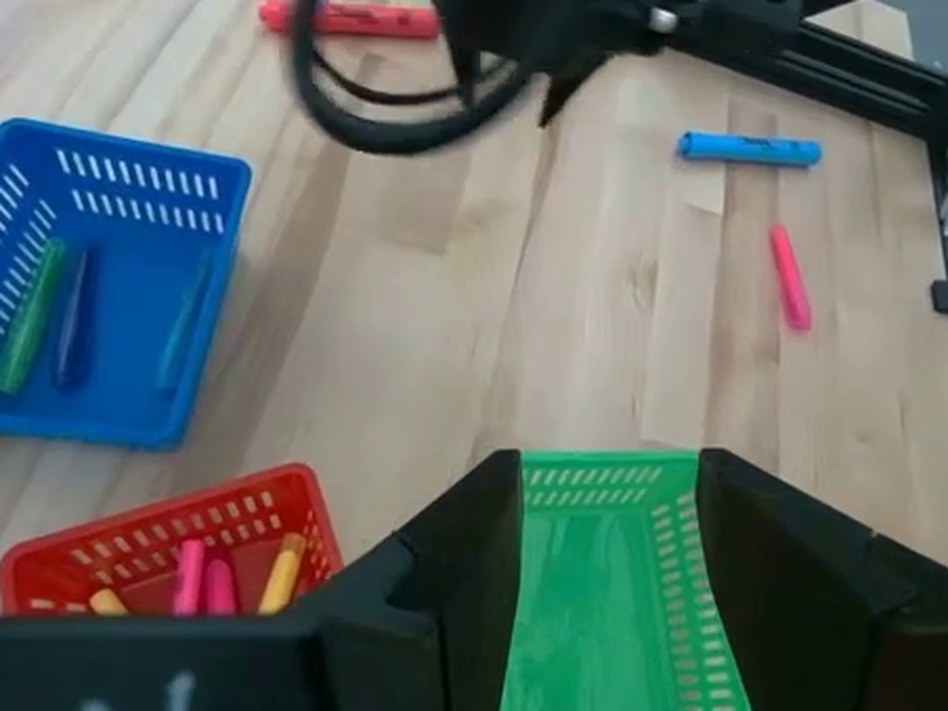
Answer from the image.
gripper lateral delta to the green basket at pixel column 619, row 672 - 2 centimeters right
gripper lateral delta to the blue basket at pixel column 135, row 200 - 24 centimeters left
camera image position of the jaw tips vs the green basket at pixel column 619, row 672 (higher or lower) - higher
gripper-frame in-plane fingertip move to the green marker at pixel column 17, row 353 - 27 centimeters left, 5 centimeters down
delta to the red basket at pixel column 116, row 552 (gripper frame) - 19 centimeters left, 11 centimeters down, 14 centimeters forward
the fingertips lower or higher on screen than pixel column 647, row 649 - higher
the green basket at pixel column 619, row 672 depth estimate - 34 centimeters
